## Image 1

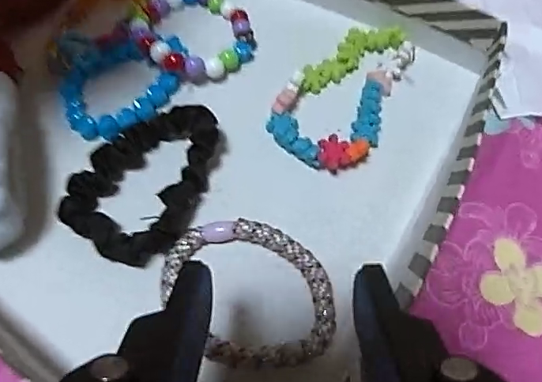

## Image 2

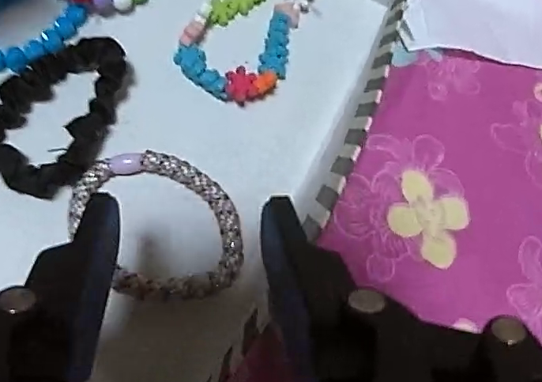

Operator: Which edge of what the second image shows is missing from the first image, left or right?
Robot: right
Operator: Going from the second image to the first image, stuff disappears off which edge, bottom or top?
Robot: bottom
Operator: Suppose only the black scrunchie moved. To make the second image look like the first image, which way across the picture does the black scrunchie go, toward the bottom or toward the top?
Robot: toward the bottom
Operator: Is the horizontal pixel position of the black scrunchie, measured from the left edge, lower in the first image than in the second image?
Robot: no
